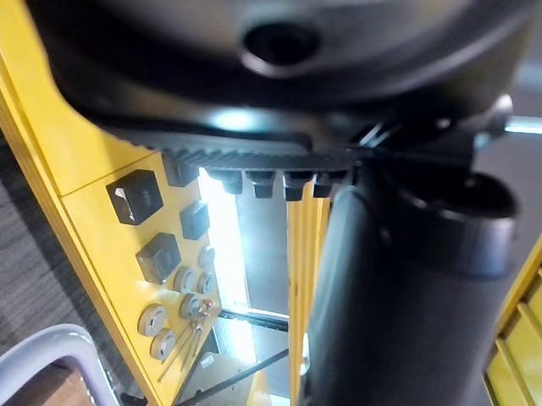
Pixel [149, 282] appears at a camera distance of 0.818 m.
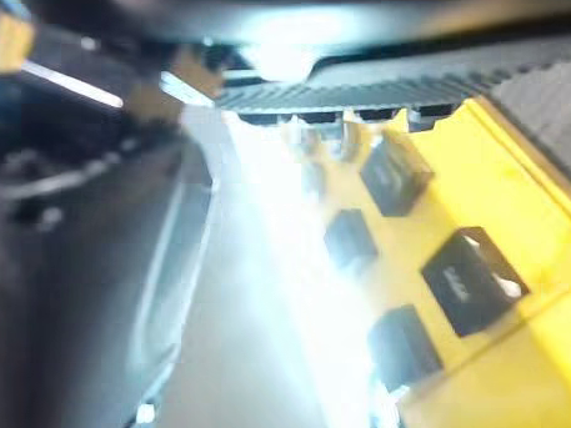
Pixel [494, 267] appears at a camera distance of 0.469 m.
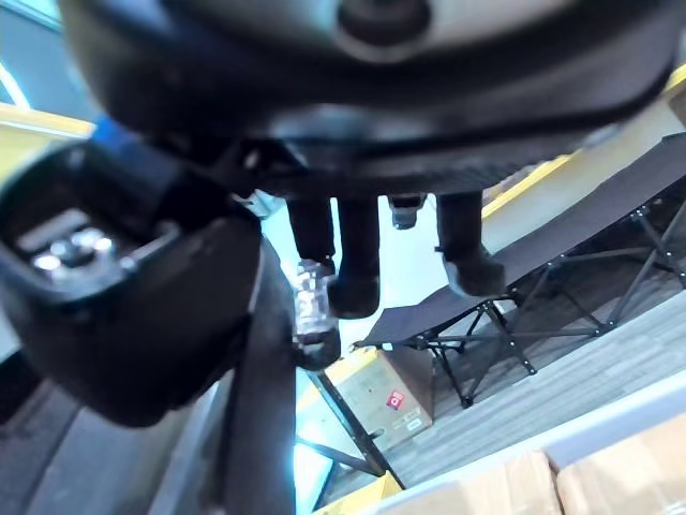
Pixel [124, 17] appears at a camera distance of 0.040 m.
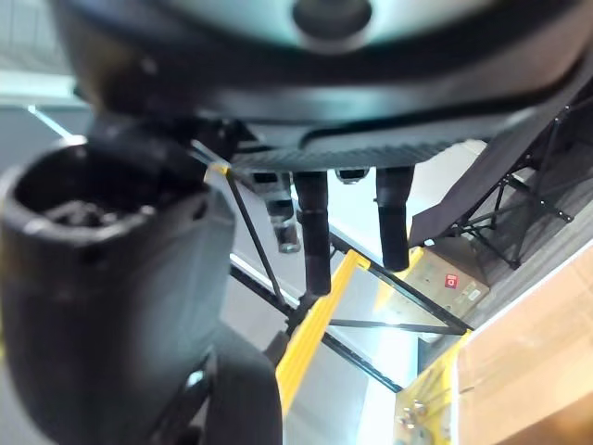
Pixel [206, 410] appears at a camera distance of 0.080 m.
